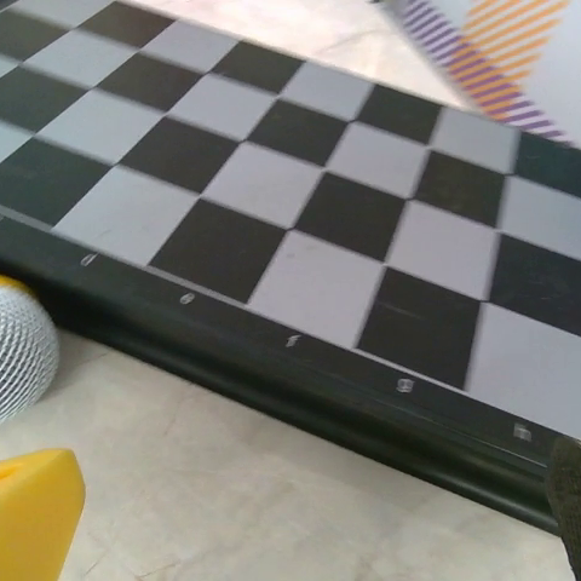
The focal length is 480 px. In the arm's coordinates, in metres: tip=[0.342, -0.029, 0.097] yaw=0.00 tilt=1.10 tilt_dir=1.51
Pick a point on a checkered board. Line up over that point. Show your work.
Checkered board: pixel (292, 206)
Where the gripper would land: (288, 545)
Error right in the image ≈ -0.004 m
Error up in the image ≈ 0.119 m
Image right, in the arm's axes = (cos(yaw), sin(yaw)) = (cos(0.00), sin(0.00)) = (1.000, 0.000)
Image up, in the arm's axes = (-sin(yaw), cos(yaw)) = (0.000, 1.000)
Move = error right × image right + error up × image up = -0.004 × (1.000, 0.000) + 0.119 × (0.000, 1.000) = (-0.004, 0.119) m
Target = tip + move = (0.342, -0.029) + (-0.004, 0.119) = (0.338, 0.090) m
Distance to move = √((-0.004)² + 0.119²) = 0.119 m
Lined up before moving (within 0.02 m)? 0.119 ≥ 0.02, so no
